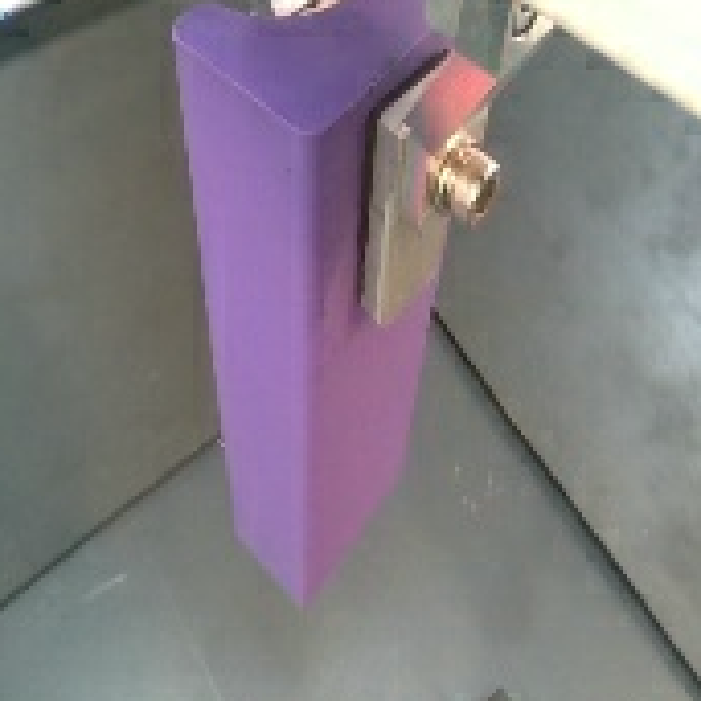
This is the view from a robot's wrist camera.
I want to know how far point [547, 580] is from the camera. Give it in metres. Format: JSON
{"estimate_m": 0.440}

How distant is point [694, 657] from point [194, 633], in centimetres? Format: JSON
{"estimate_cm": 32.0}

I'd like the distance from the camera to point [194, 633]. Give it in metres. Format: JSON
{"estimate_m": 0.391}

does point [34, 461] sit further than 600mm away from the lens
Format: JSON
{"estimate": false}

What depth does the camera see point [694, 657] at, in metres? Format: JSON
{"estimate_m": 0.420}

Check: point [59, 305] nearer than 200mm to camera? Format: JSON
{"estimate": false}

